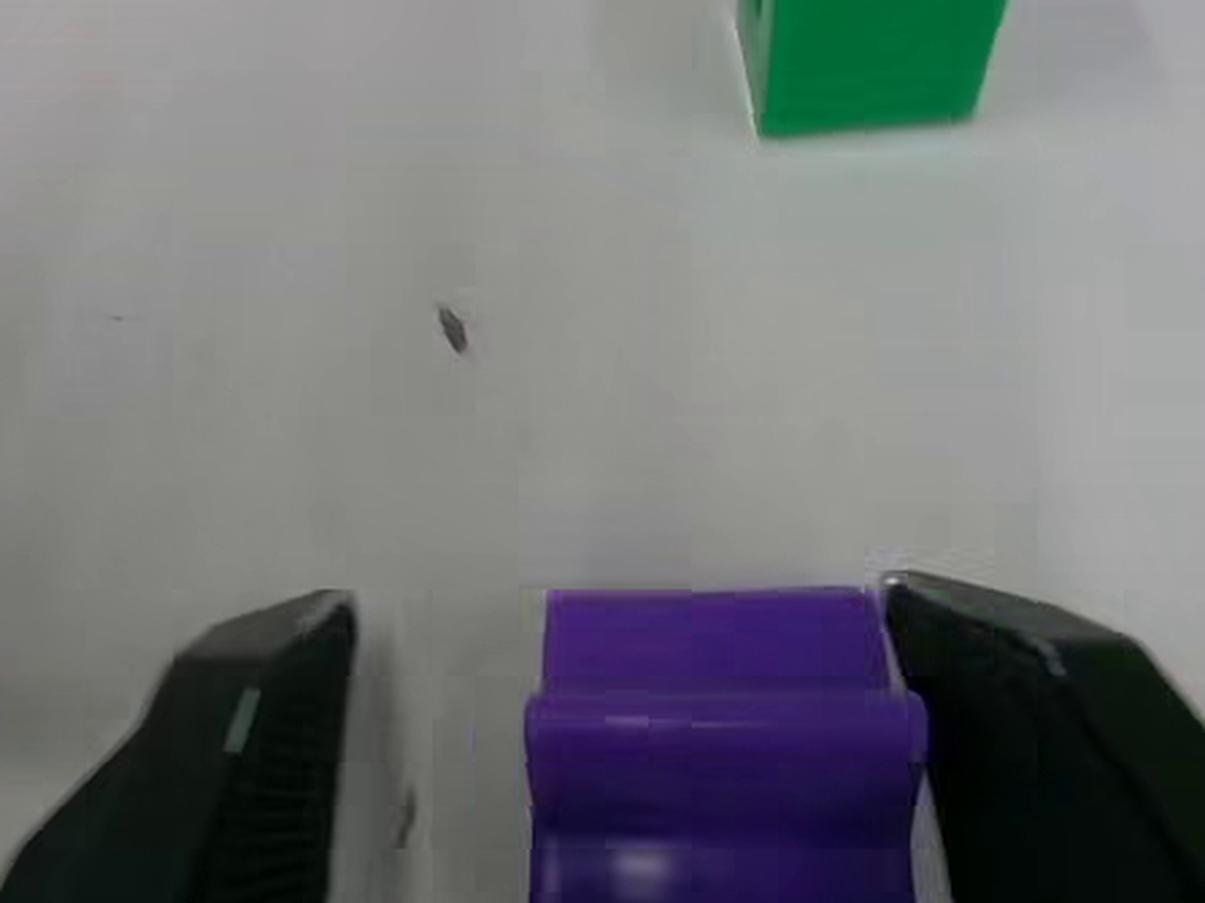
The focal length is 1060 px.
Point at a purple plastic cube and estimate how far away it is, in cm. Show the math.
Pixel: (725, 742)
Opposite edges: (530, 792), (917, 792)
Span in pixels = 917 - 530 = 387 px
True span ≈ 2.9 cm
Distance from the camera = focal length · true span / span in pixels = 1060 · 2.9 / 387 = 7.9 cm
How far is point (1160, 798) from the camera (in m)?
0.06
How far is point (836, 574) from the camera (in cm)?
11.6
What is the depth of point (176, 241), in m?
0.16
